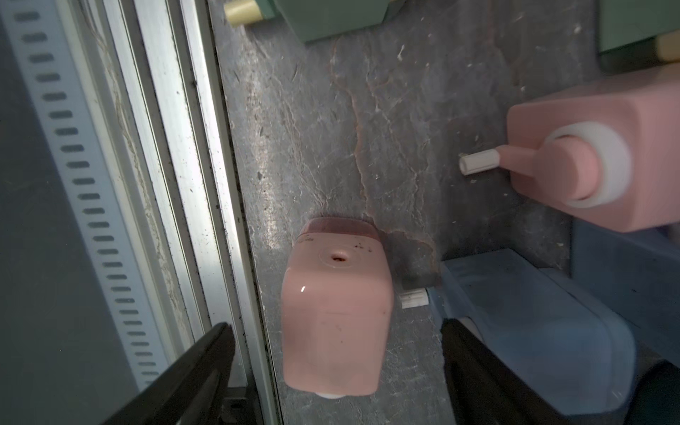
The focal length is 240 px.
Along where the gripper points, the separation between its tips and the pink sharpener is 12 mm.
